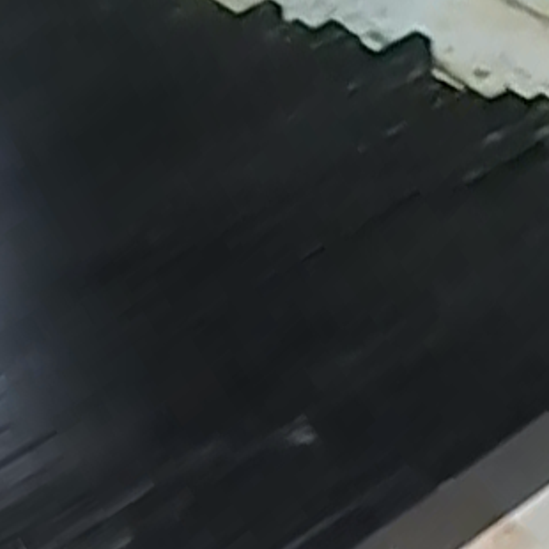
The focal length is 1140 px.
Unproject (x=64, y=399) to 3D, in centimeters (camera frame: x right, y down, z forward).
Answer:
(-8.8, 5.2, 48.0)

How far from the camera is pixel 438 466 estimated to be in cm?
41.9

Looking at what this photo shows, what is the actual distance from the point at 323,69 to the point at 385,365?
8.86 inches

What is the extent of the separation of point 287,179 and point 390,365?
0.136 metres

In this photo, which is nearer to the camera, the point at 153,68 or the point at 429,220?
the point at 429,220

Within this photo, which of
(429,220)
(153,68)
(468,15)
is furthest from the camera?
(468,15)

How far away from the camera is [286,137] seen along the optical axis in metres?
0.592

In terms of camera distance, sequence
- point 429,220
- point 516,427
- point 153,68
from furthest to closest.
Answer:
point 153,68 > point 429,220 > point 516,427

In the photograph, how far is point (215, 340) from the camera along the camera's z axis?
0.478 metres

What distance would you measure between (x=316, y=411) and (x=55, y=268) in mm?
167

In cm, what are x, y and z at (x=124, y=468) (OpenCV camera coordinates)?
(-5.9, 7.6, 44.6)

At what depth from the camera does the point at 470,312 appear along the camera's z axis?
48.6 cm

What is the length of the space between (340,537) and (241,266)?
153 millimetres

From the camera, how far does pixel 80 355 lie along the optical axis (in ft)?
1.635

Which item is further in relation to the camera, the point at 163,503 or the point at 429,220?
the point at 429,220

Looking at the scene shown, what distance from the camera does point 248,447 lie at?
1.445 ft

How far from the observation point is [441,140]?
22.34 inches

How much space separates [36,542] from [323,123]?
26.7 centimetres

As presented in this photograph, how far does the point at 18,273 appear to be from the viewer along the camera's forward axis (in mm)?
553

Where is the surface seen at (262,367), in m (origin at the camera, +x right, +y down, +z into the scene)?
(-0.005, 0.038, 0.467)

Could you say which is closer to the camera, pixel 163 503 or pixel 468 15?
pixel 163 503

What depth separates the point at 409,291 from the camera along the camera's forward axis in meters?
0.495

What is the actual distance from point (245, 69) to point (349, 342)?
24.2cm
